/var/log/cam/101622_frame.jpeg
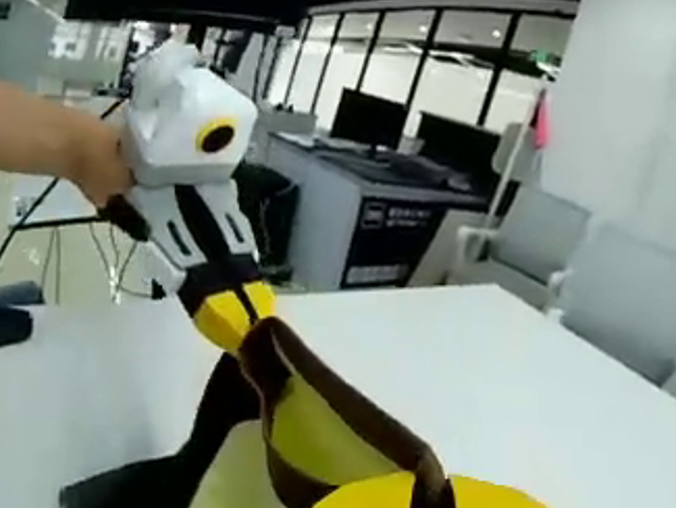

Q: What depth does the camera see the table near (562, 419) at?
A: 0.6m
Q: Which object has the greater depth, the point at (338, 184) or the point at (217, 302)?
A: the point at (338, 184)
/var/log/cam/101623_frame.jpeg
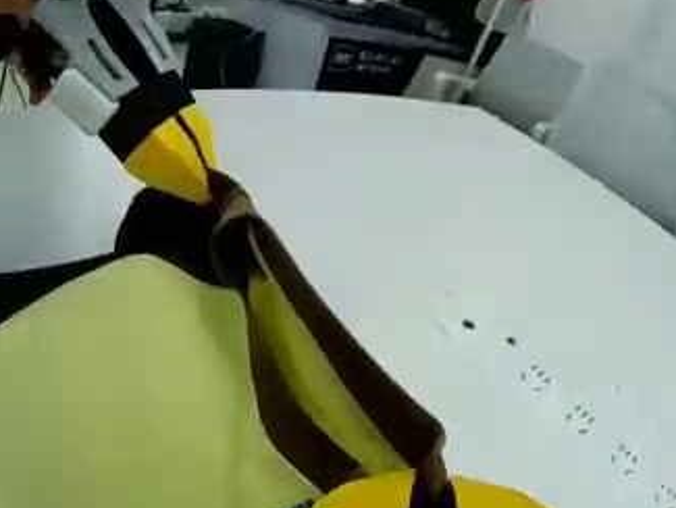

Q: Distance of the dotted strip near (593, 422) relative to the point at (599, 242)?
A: 0.3m
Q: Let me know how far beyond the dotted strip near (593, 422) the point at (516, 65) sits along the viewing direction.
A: 1.8m
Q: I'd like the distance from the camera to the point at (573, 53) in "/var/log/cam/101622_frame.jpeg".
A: 2.3m
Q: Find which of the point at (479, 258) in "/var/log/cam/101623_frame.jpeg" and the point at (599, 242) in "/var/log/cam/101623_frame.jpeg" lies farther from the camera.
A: the point at (599, 242) in "/var/log/cam/101623_frame.jpeg"
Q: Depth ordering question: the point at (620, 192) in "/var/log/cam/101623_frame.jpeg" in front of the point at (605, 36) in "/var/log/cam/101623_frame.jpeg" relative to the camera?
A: yep
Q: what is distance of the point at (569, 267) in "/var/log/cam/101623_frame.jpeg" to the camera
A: 0.4m
